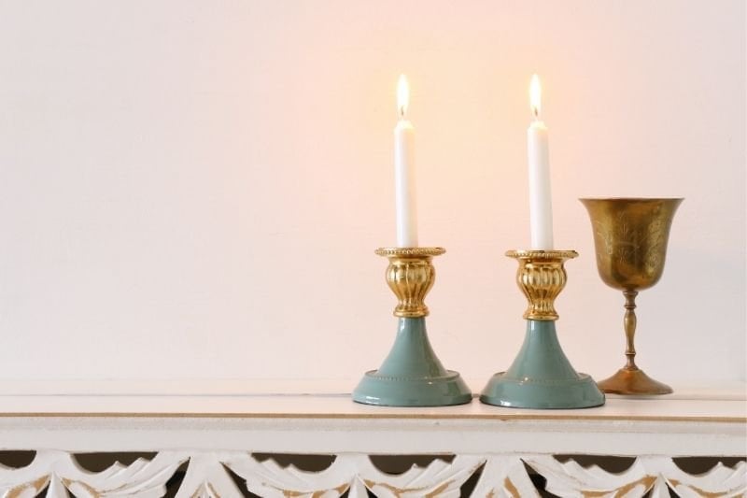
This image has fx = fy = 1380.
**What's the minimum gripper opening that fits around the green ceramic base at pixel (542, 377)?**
0.3 ft

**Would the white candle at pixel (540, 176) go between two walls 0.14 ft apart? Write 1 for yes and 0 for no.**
1

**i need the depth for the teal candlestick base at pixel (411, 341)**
4.2 ft

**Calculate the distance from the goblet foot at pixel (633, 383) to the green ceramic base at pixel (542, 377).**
0.4 ft

